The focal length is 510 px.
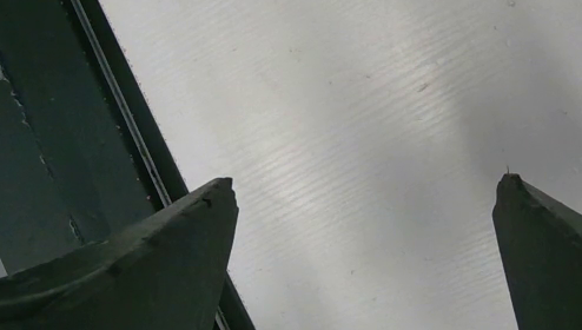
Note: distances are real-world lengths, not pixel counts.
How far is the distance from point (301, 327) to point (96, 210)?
0.536 feet

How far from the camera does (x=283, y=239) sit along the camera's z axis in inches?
13.16

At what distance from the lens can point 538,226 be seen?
0.344 ft

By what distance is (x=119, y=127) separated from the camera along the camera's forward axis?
0.367 meters

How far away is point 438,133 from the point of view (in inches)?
11.58

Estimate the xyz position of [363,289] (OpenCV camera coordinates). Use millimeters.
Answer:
(46, 77, 320)

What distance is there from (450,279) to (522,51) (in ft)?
0.468

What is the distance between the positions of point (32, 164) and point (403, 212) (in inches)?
10.42

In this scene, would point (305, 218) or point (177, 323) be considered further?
point (305, 218)

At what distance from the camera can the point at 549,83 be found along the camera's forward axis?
27.0 cm

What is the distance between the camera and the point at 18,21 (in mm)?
382

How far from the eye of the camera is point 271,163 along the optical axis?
1.085 ft

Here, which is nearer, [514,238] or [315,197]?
[514,238]

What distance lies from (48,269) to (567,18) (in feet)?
0.914

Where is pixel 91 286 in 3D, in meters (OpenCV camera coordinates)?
(-0.028, 0.017, 0.080)

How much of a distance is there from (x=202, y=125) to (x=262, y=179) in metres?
0.054

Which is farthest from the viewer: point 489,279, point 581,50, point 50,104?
point 50,104

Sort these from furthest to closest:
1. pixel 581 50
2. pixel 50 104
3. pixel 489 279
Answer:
pixel 50 104 → pixel 489 279 → pixel 581 50

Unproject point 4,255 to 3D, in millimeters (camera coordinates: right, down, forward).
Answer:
(-204, 64, 407)

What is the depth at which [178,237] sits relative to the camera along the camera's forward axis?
111mm

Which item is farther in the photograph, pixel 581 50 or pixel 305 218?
pixel 305 218

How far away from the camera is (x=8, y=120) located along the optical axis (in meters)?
0.392

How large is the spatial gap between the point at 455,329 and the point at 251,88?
0.642 ft
